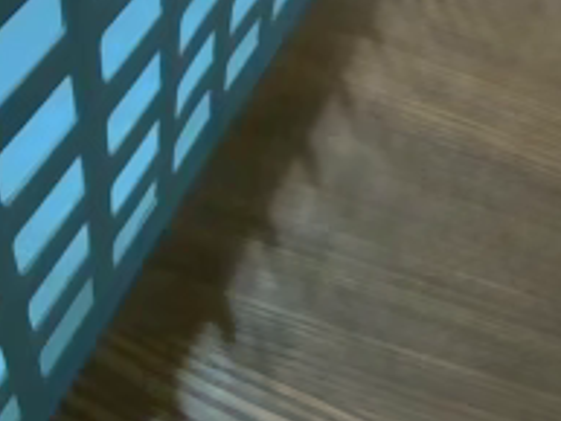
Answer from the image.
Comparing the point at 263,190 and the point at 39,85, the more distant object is the point at 263,190.
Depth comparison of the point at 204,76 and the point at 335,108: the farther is the point at 335,108.
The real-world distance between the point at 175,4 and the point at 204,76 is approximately 4.8 centimeters.
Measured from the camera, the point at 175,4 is 23.0 centimeters away.
